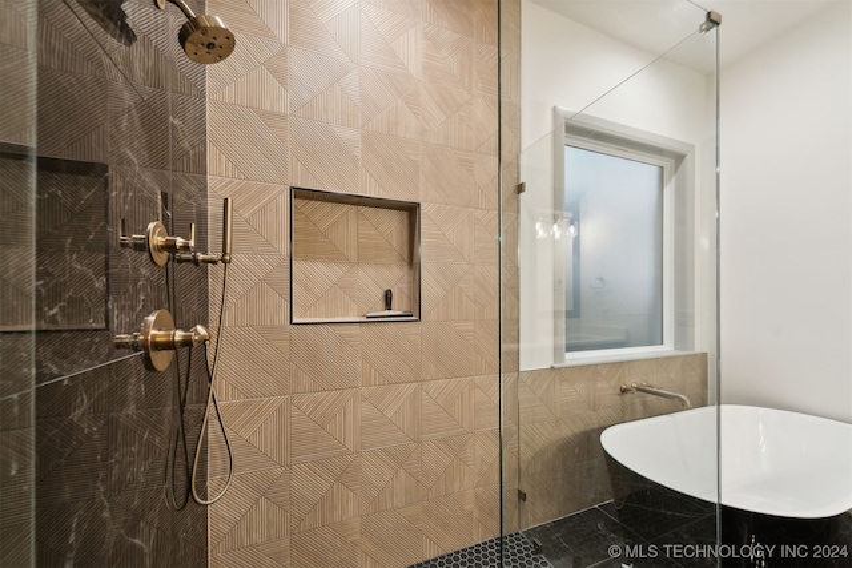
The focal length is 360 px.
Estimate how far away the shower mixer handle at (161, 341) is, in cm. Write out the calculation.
Edge pixels: (113, 342), (209, 334)
True size ≈ 19.3 cm
Size in pixels = √((209 − 113)² + (342 − 334)²) = 96 px
Distance from the camera = focal length × true size / size in pixels = 360 × 19.3 / 96 = 72.4 cm
